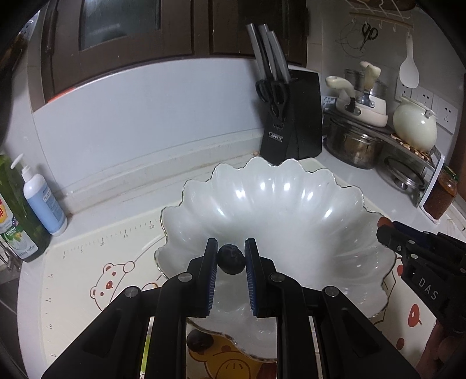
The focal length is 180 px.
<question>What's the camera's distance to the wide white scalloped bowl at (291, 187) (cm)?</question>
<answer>28.8</answer>
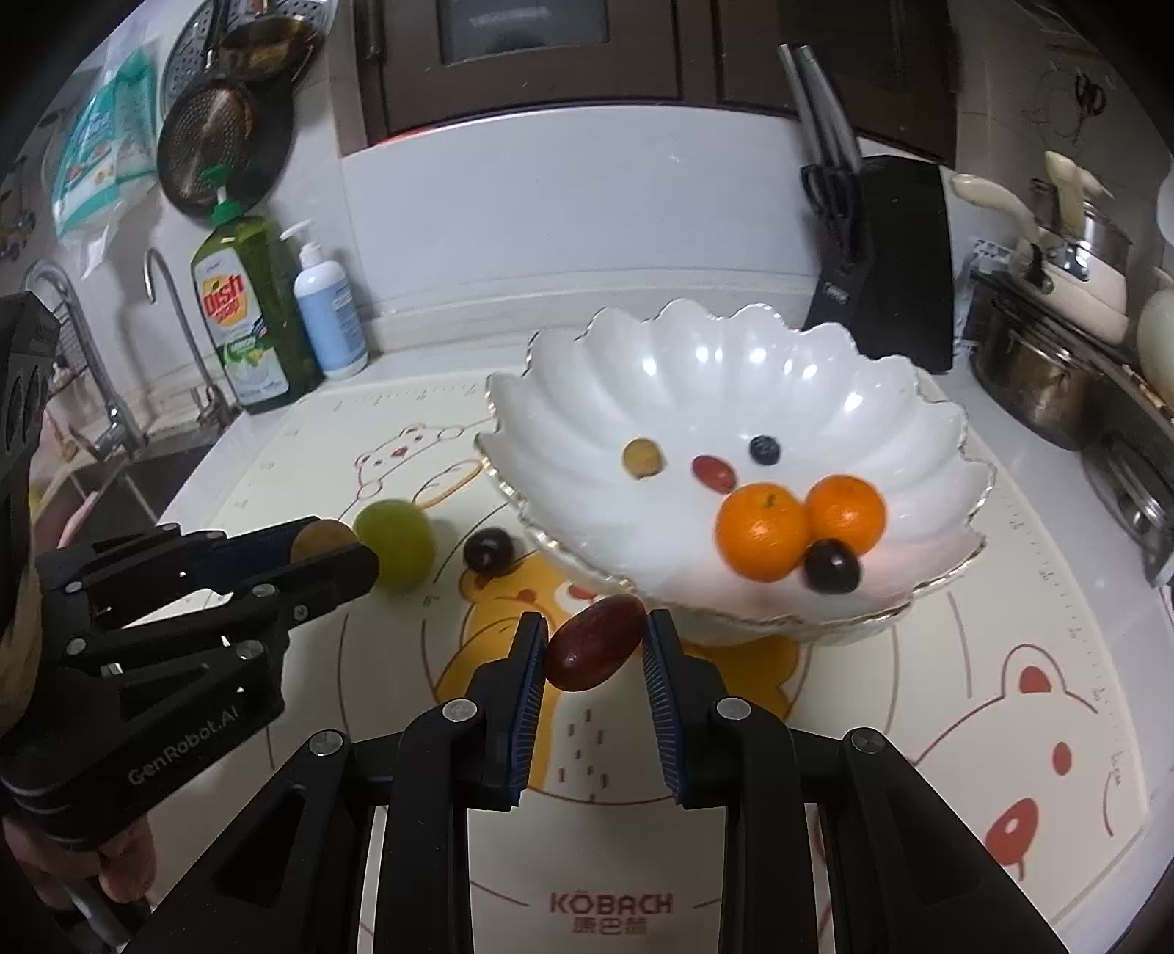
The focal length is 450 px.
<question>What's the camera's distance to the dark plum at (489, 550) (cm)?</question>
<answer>22.2</answer>
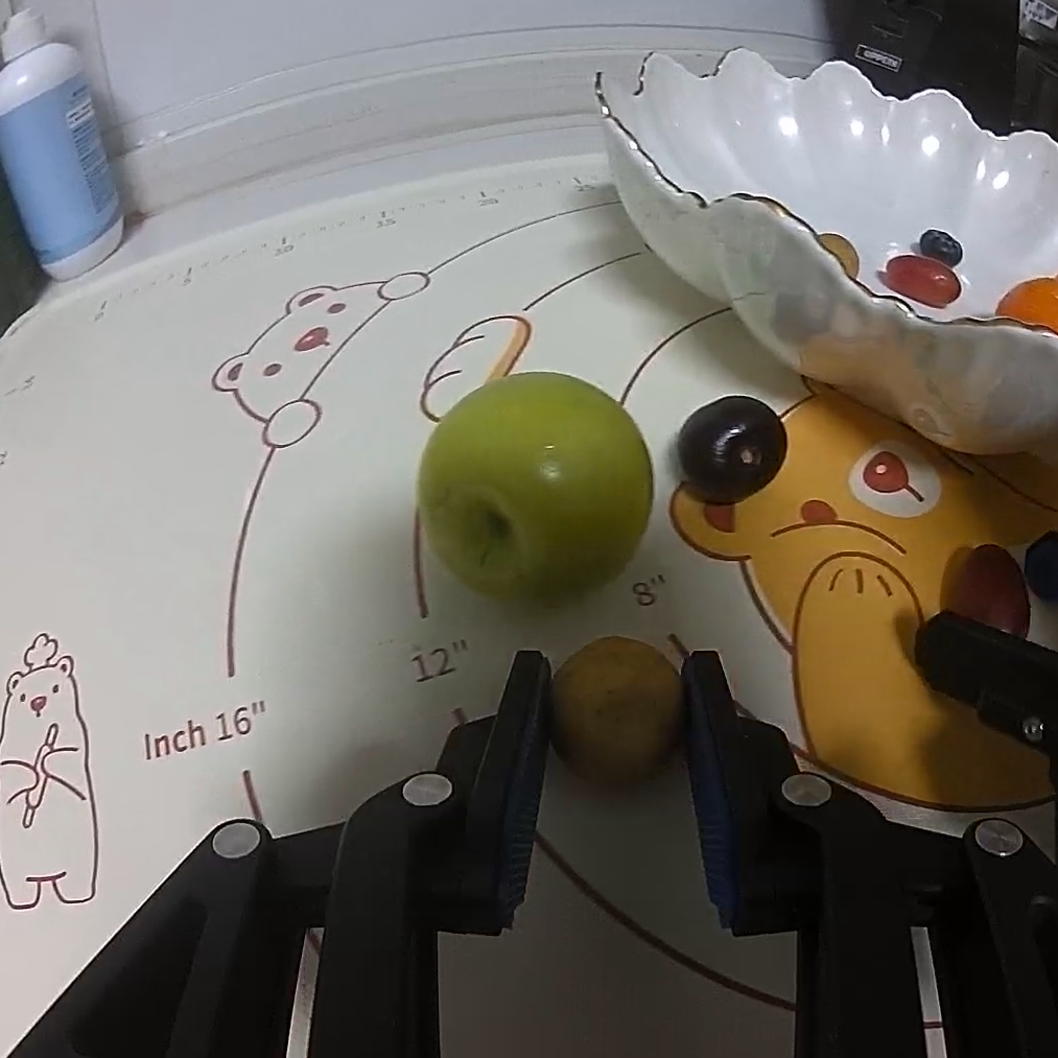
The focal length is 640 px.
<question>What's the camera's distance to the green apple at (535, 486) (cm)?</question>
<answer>11.5</answer>
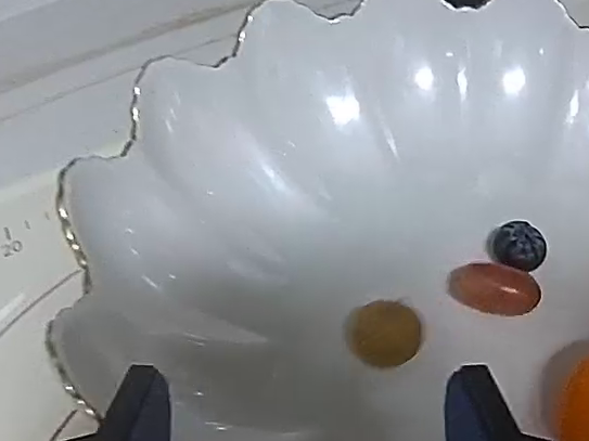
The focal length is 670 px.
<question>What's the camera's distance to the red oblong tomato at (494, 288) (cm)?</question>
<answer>22.9</answer>
